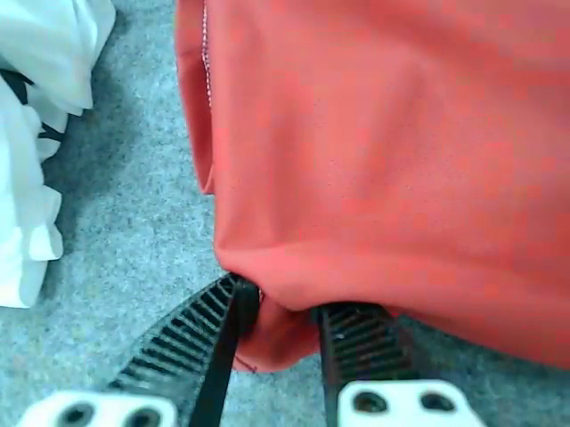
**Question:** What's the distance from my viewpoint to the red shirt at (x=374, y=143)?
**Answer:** 11.6 cm

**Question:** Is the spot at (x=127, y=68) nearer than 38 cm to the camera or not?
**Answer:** yes

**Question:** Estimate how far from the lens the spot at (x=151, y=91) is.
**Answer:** 17.4 cm

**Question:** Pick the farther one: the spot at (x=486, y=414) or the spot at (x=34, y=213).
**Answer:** the spot at (x=34, y=213)

